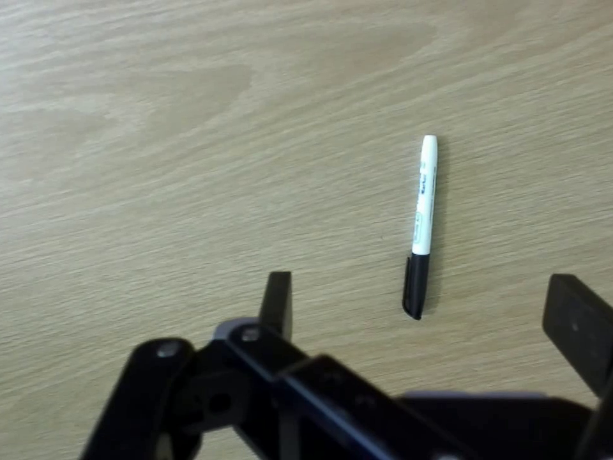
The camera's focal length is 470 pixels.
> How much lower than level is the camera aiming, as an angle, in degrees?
76
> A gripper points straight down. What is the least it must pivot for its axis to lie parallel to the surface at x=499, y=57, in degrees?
90
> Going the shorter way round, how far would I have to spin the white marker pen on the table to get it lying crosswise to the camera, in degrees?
86
